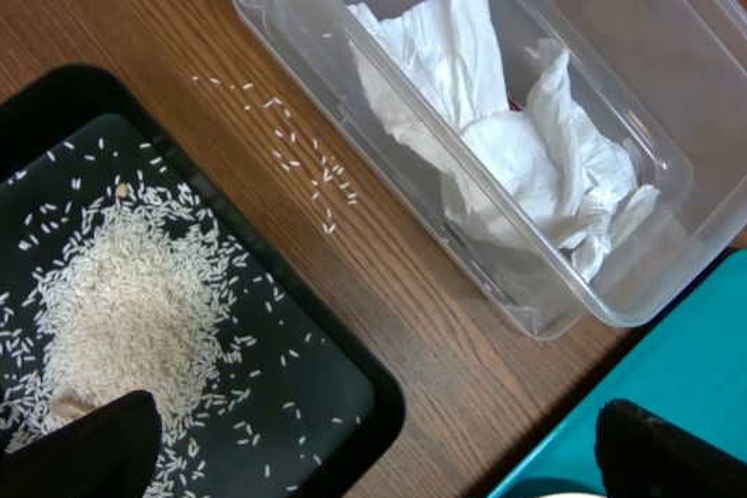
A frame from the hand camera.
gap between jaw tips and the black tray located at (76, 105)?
11.5 inches from the fingertips.

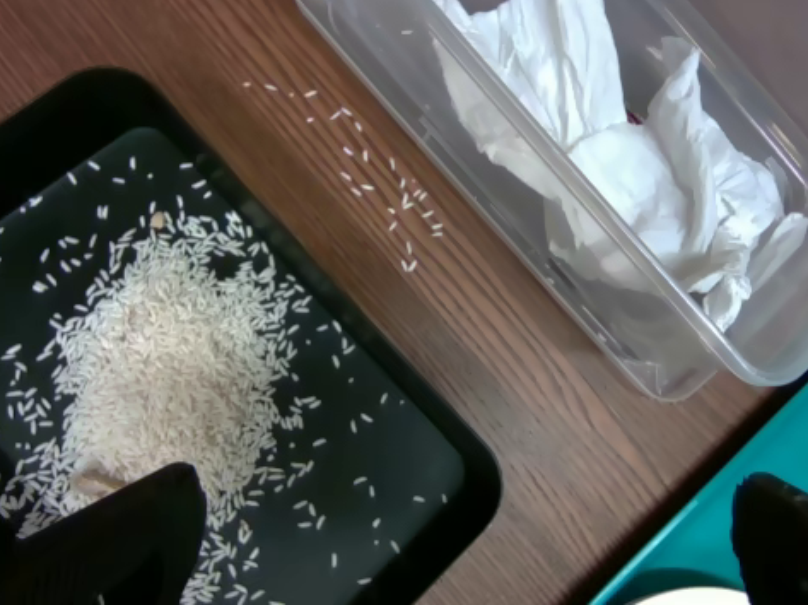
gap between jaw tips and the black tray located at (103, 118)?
11.3 inches from the fingertips.

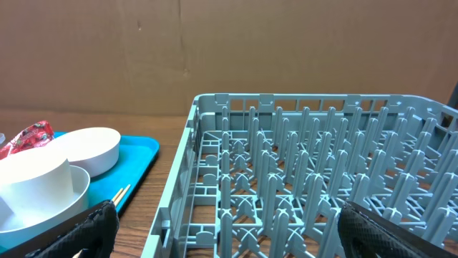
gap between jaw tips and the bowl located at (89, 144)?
17.0 inches from the fingertips.

